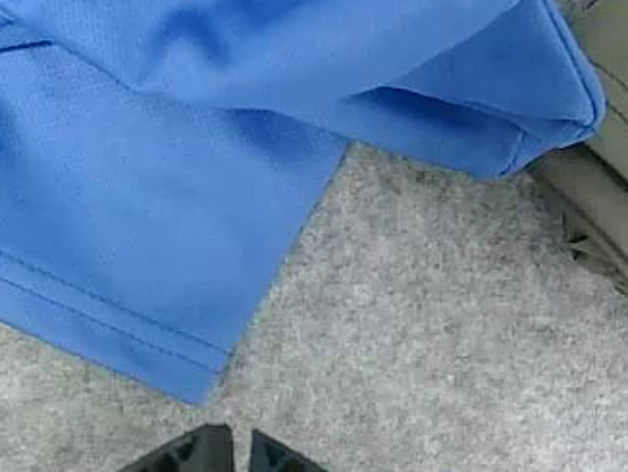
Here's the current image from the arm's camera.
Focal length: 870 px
quick q: the spot at [27, 108] under 10 centimetres from the cam?
(a) No
(b) Yes
a
In three-dimensional space, how far apart are the spot at [87, 166] and the spot at [180, 361]?
(a) 5.8 centimetres
(b) 2.8 centimetres
a
Camera distance of the spot at [103, 0]?
(a) 1.9 centimetres
(b) 19.7 centimetres
(c) 9.0 centimetres
(d) 4.1 centimetres
b
Estimate the real-world distance between the spot at [544, 413] and the spot at [27, 108].
(a) 5.2 centimetres
(b) 17.2 centimetres
(c) 9.5 centimetres
(d) 31.2 centimetres
b
